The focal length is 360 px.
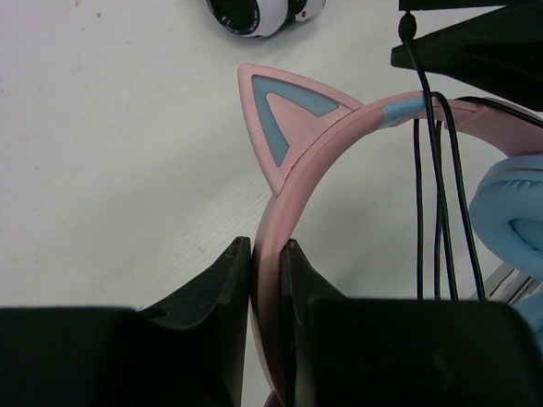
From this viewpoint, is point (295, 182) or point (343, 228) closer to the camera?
point (295, 182)

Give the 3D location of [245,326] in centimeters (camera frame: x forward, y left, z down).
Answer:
(11.8, 0.9, 4.0)

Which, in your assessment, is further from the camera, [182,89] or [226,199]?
[182,89]

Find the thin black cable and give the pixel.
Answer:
(442,210)

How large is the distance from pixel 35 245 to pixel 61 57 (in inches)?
7.79

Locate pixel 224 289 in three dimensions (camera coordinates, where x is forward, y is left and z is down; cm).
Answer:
(9.2, 1.2, 2.2)

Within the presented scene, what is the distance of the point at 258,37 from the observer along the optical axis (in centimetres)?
42.0

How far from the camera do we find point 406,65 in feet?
0.586

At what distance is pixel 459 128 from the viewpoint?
0.568ft

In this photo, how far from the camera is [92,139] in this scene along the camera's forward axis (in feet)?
1.179

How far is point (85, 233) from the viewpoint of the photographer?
334mm

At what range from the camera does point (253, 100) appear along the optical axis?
0.139 meters

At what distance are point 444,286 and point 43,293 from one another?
38.1cm

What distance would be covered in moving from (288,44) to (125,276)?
0.311 meters

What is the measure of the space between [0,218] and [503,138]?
1.289ft

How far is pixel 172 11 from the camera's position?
41.3cm

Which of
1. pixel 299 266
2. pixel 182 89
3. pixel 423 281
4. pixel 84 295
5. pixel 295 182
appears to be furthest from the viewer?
pixel 182 89

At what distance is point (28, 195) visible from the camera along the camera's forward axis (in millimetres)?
336
